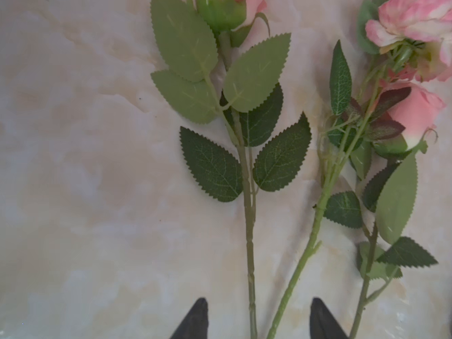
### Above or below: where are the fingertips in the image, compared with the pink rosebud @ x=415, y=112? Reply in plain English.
The fingertips appear below the pink rosebud @ x=415, y=112 in the image.

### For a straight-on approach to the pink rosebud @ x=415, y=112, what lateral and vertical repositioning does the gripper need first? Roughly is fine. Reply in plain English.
13 cm right and 5 cm up to line up with the pink rosebud @ x=415, y=112.

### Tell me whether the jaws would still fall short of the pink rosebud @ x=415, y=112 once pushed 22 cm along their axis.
no

